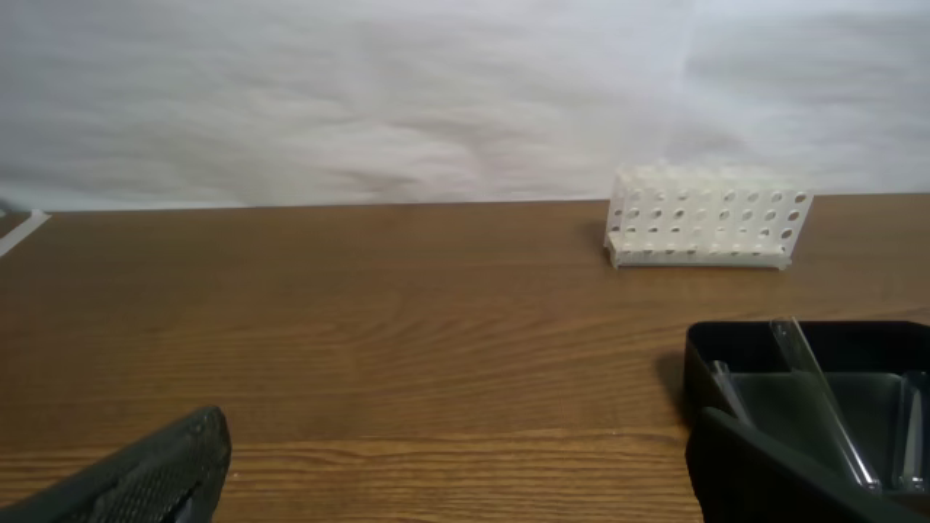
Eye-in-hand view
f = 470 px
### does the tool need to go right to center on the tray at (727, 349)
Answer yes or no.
yes

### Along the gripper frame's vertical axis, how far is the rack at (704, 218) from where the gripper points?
9.1 cm down

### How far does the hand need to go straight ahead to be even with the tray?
approximately 21.0 cm

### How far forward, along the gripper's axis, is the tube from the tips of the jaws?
approximately 18.3 cm

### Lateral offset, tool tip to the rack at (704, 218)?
23.3 cm to the right

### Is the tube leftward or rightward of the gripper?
right

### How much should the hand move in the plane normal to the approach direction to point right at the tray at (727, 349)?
19.0 cm to the right, 13.2 cm down

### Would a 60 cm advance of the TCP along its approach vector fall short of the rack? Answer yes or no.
no

